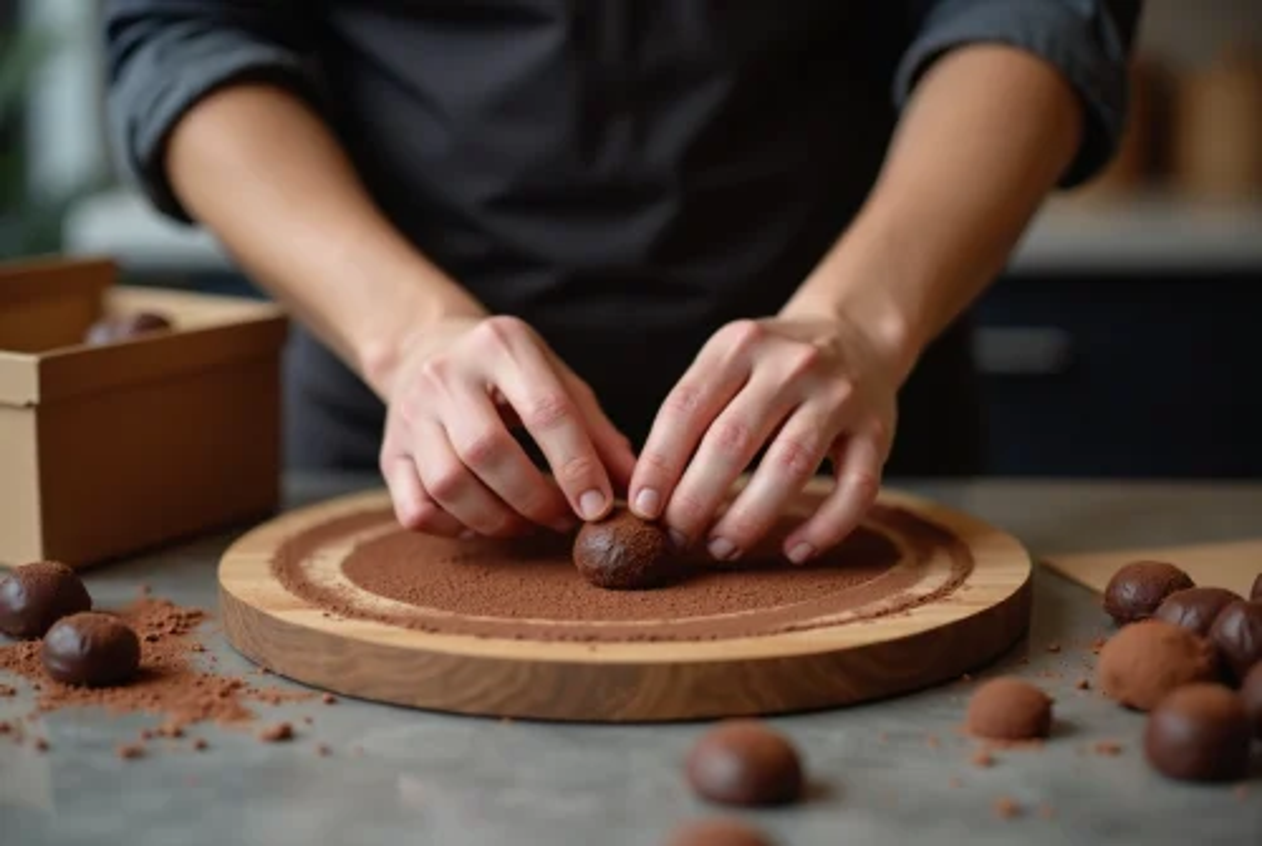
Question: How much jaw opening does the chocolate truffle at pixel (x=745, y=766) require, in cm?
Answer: 4.2

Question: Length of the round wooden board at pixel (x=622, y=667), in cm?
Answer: 31.8

